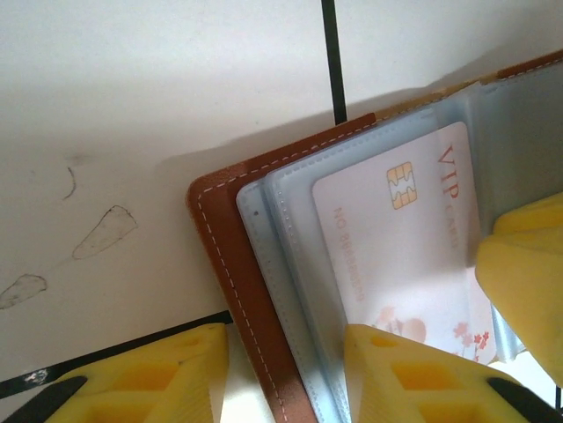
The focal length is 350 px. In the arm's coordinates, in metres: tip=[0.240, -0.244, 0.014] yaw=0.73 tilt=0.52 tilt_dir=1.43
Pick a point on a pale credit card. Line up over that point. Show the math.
Pale credit card: pixel (405, 239)
Where the gripper would land: (285, 340)
Offset right in the picture ≈ 0.033 m
Offset up in the picture ≈ 0.026 m
Picture right, in the arm's axes = (cos(yaw), sin(yaw)) = (cos(0.73), sin(0.73)) = (0.745, 0.667)
Picture up, in the arm's axes = (-sin(yaw), cos(yaw)) = (-0.667, 0.745)
Move = offset right * picture right + offset up * picture up = 0.033 * (0.745, 0.667) + 0.026 * (-0.667, 0.745) = (0.007, 0.041) m
Target = tip + move = (0.240, -0.244) + (0.007, 0.041) = (0.247, -0.203) m
Length of the move = sqrt(0.007^2 + 0.041^2) = 0.042 m
Lined up before moving (within 0.02 m)? 0.042 >= 0.02, so no
